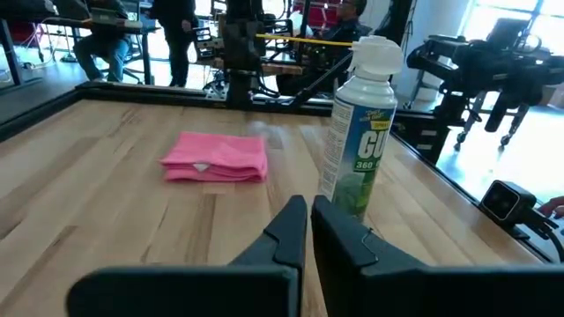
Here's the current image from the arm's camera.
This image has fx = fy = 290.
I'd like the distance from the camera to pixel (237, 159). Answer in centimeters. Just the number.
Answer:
43
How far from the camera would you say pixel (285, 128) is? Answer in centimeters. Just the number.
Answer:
58
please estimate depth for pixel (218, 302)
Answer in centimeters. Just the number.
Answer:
3
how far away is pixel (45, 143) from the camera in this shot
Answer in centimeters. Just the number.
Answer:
40
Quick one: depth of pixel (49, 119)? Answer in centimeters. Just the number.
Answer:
48
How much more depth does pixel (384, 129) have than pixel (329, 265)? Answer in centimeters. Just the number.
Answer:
22
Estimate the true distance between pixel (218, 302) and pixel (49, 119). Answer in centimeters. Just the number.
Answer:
59
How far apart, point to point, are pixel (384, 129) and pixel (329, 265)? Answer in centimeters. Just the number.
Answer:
25
